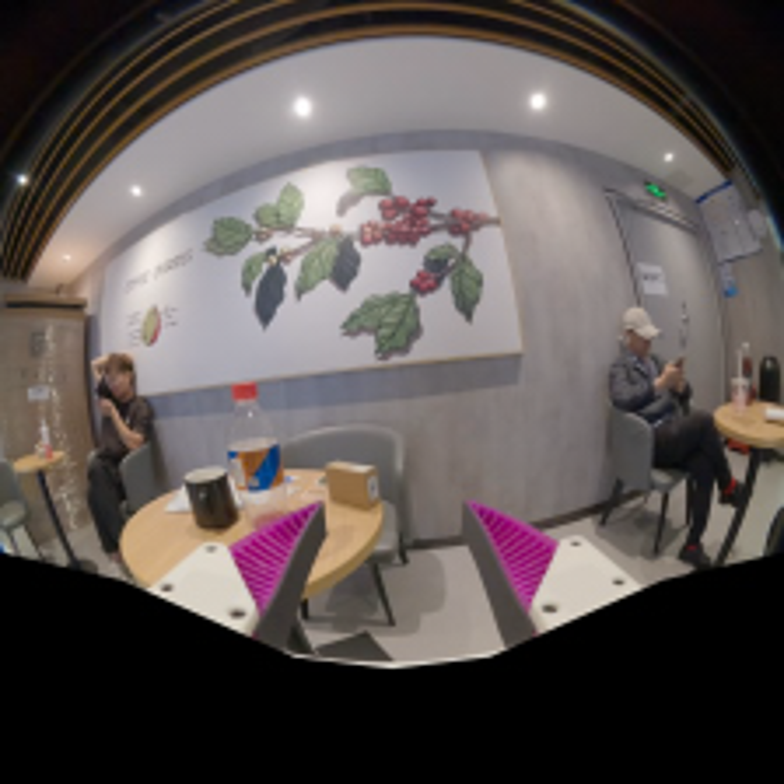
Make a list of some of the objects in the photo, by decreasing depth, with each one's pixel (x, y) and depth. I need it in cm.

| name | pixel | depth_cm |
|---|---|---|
| coffee plant wall picture | [379, 260] | 140.6 |
| beige baseball cap | [638, 320] | 127.2 |
| gray chair | [376, 446] | 127.1 |
| gray chair | [631, 453] | 113.1 |
| brown cardboard box | [348, 484] | 54.9 |
| white napkin | [180, 502] | 53.1 |
| black cup | [208, 491] | 43.3 |
| round wooden table | [155, 540] | 35.8 |
| plastic bottle with red cap | [253, 449] | 30.8 |

